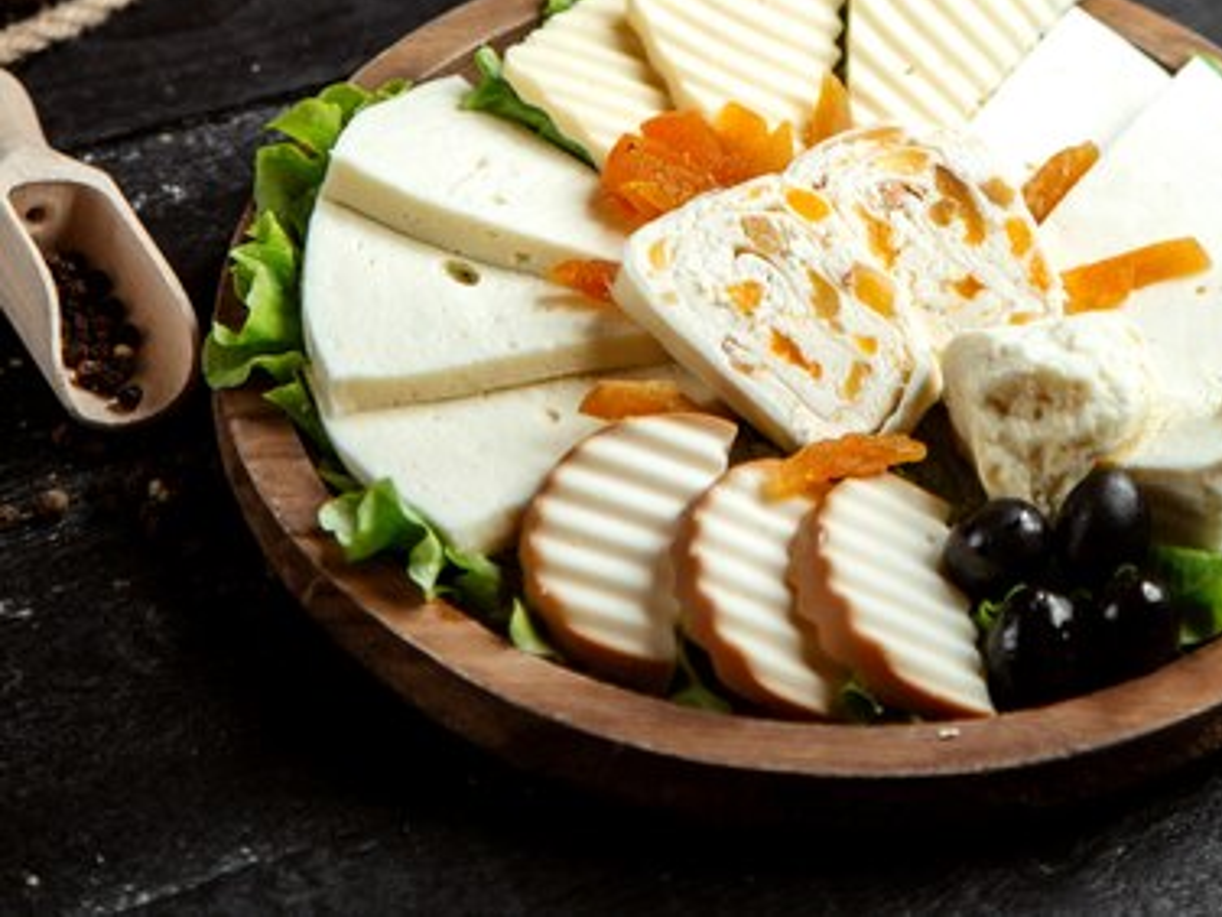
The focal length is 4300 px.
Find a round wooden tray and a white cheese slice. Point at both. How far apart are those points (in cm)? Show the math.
Round wooden tray: pixel (781, 746), depth ~ 80.1 cm
White cheese slice: pixel (440, 320), depth ~ 86.4 cm
Difference in the image plane ~ 10.1 cm
Depth difference = 86.4 - 80.1 = 6.3 cm
Straight-line distance = sqrt(difference in the image plane**2 + depth difference**2) = sqrt(10.1**2 + 6.3**2) = 11.9 cm
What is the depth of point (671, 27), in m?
0.927
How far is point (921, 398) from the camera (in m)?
0.853
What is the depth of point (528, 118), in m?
0.916
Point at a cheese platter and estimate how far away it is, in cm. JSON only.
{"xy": [830, 388], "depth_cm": 85.2}
